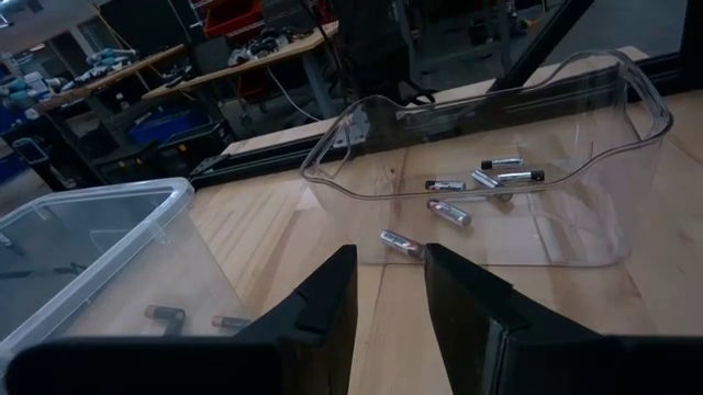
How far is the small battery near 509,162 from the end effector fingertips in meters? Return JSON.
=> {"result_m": 0.329}
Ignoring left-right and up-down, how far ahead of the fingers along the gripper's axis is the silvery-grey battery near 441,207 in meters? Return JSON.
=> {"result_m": 0.248}
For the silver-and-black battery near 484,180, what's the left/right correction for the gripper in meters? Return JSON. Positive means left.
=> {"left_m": -0.124}
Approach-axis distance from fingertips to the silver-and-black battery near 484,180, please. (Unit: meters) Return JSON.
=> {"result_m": 0.256}
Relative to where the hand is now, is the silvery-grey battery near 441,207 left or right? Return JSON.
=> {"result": "right"}
